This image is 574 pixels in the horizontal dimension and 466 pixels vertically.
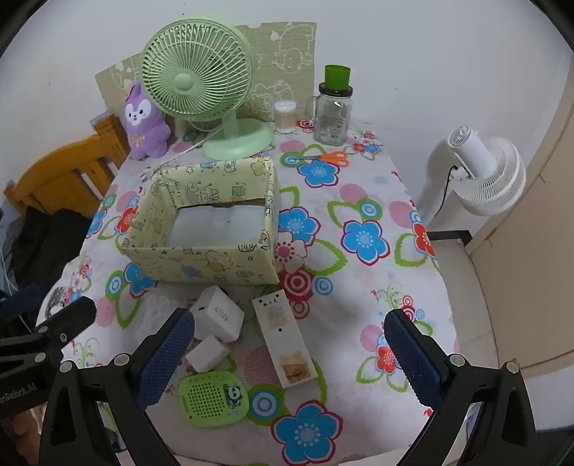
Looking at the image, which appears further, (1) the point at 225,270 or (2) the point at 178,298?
(2) the point at 178,298

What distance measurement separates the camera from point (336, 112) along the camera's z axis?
1.409 feet

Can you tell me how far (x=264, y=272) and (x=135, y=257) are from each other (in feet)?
0.572

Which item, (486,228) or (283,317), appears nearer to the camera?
(283,317)

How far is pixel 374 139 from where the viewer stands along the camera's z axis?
0.527 meters

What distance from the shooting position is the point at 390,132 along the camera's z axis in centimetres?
62.3

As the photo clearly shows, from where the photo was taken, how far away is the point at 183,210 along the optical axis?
391mm

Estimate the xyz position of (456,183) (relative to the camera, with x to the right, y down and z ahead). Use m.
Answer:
(0.536, -0.164, 0.572)

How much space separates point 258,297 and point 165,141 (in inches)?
18.97

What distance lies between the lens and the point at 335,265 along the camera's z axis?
329 millimetres

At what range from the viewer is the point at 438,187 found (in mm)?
809

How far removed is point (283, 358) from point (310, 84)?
59.7cm

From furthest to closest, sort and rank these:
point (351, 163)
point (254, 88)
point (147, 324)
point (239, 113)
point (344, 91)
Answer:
1. point (239, 113)
2. point (254, 88)
3. point (351, 163)
4. point (344, 91)
5. point (147, 324)

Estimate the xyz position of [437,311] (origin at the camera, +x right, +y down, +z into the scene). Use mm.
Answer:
(227, 116, 277)

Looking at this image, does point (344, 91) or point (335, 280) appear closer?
point (335, 280)

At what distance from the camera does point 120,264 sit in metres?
0.339

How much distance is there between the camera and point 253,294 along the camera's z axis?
30.9 cm

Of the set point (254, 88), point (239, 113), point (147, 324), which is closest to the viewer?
point (147, 324)

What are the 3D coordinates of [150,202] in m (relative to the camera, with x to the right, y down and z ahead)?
(-0.206, -0.048, 0.302)

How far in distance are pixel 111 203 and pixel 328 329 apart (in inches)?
21.36

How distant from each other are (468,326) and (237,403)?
4.244 feet

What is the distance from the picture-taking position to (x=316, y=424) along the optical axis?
0.670 ft

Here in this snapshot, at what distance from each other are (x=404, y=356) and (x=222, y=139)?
54.2 centimetres
